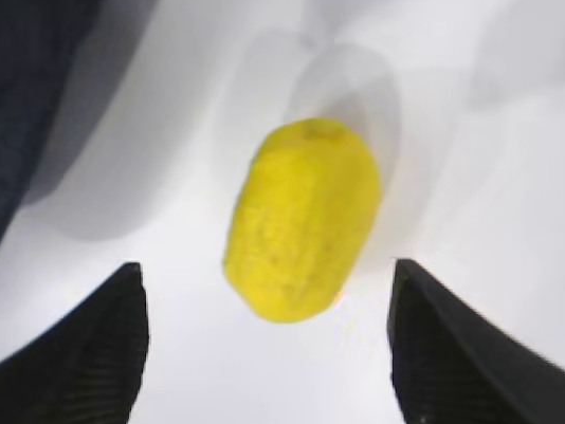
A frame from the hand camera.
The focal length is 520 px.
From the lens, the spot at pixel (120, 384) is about 10.1 centimetres away.
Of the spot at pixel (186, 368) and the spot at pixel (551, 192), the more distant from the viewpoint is the spot at pixel (186, 368).
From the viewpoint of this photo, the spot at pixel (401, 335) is 10.9 centimetres away.
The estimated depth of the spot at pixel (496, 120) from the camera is 18.8 centimetres.
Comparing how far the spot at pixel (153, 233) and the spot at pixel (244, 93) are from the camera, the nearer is the spot at pixel (244, 93).
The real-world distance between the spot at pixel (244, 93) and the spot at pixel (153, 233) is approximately 10.8 centimetres.
